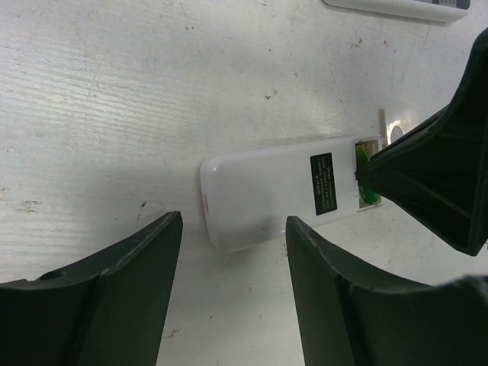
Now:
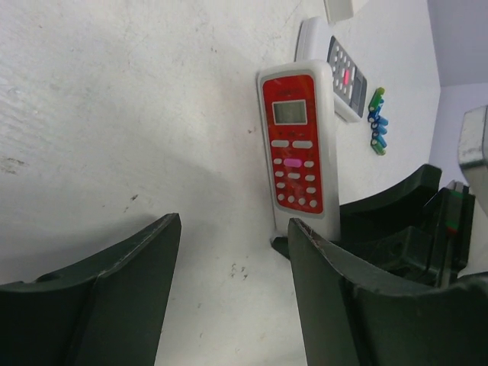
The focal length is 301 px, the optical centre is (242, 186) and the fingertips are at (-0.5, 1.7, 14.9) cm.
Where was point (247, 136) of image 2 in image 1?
[266, 104]
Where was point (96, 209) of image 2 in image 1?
[109, 222]
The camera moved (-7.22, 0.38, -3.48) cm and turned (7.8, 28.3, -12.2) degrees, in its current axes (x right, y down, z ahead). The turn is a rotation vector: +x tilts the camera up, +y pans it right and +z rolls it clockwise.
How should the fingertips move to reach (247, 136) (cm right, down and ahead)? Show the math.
Match in image 1: (266, 104)
Lens distortion: small
Without the rotation = (266, 104) rotated by (-7.8, -28.3, 12.2) degrees = (126, 133)
Shift in x = 126 − 247 = -121 px
Pixels from centre = 126 − 242 = -116 px
Depth = (focal length × move right − pixels from centre × move ahead) / shift = (301 × (-7.22) − (-116) × (-3.48)) / (-121) = (-2173.22 − 403.68) / (-121) = -2576.9 / (-121) = 21.3 cm
Right of the camera = (x − centre x) × depth / focal length = (247 − 242) × 21.3 / 301 = 0.4 cm
Down from the camera = (y − centre y) × depth / focal length = (136 − 186) × 21.3 / 301 = -3.5 cm
Offset = (right, down, depth) − fingertips = (0.4, -3.5, 21.3) − (-0.5, 1.7, 14.9) = (0.9, -5.2, 6.4) cm
Between the fingers? no
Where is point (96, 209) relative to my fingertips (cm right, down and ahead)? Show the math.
Match in image 1: (109, 222)
Lens distortion: small
Without the rotation = (109, 222) rotated by (-7.8, -28.3, 12.2) degrees = (-167, 228)
Shift in x = -167 − 96 = -263 px
Pixels from centre = -167 − 242 = -409 px
Depth = (focal length × move right − pixels from centre × move ahead) / shift = (301 × (-7.22) − (-409) × (-3.48)) / (-263) = (-2173.22 − 1423.32) / (-263) = -3596.54 / (-263) = 13.7 cm
Right of the camera = (x − centre x) × depth / focal length = (96 − 242) × 13.7 / 301 = -6.6 cm
Down from the camera = (y − centre y) × depth / focal length = (209 − 186) × 13.7 / 301 = 1.0 cm
Offset = (right, down, depth) − fingertips = (-6.6, 1.0, 13.7) − (-0.5, 1.7, 14.9) = (-6.1, -0.7, -1.2) cm
Between the fingers? no
